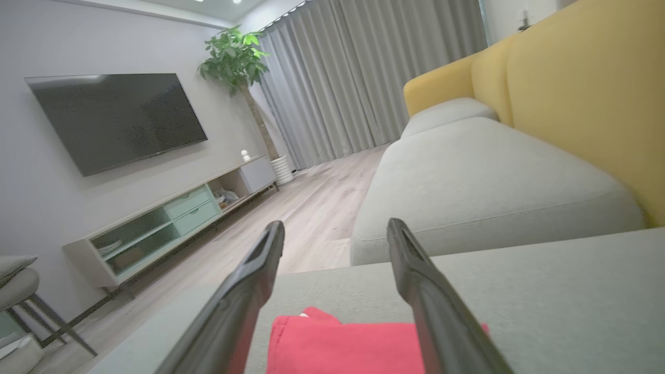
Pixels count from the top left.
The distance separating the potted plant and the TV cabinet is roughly 1.97 meters.
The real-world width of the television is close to 0.71 meters.
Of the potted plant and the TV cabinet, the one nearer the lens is the TV cabinet.
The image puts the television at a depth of 1.99 meters.
